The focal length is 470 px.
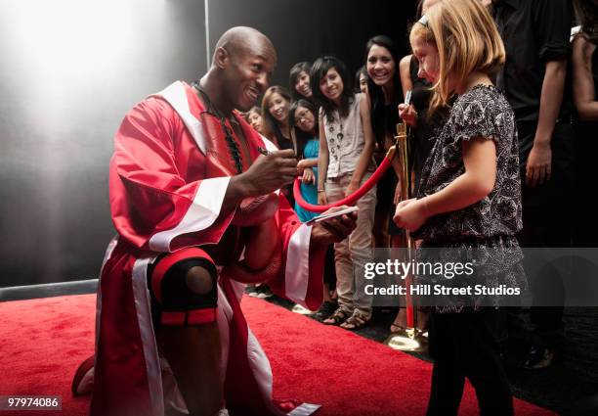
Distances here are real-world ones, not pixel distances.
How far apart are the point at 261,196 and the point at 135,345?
61 centimetres

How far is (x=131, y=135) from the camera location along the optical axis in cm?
151

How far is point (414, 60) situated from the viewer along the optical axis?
264 centimetres

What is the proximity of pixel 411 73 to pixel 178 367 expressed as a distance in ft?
6.85

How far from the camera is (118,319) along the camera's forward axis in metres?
1.46

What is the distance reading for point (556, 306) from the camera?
2.22 m

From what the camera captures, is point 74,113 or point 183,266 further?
point 74,113

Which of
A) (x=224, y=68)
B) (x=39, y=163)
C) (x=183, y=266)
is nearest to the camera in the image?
(x=183, y=266)

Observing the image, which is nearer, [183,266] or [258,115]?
[183,266]

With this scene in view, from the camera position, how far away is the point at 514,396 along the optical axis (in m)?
1.94

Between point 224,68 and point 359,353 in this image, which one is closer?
point 224,68

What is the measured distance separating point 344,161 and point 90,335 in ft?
6.74

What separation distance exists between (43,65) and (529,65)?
3.81 m

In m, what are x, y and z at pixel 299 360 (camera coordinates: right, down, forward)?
(0.00, 0.81, 2.47)

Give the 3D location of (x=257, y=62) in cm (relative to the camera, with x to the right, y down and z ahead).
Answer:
(-14, -50, 160)

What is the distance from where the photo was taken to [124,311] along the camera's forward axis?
4.80 ft

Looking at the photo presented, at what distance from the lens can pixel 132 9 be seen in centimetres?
346

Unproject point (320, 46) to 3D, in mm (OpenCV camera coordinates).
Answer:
(191, -1404, 4051)

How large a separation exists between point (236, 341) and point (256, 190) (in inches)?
28.4

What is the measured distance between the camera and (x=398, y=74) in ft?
10.2

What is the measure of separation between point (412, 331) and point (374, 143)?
1.27 m

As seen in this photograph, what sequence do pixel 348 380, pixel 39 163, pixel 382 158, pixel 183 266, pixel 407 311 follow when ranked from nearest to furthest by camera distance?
1. pixel 183 266
2. pixel 348 380
3. pixel 407 311
4. pixel 382 158
5. pixel 39 163

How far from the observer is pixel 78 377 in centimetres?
202
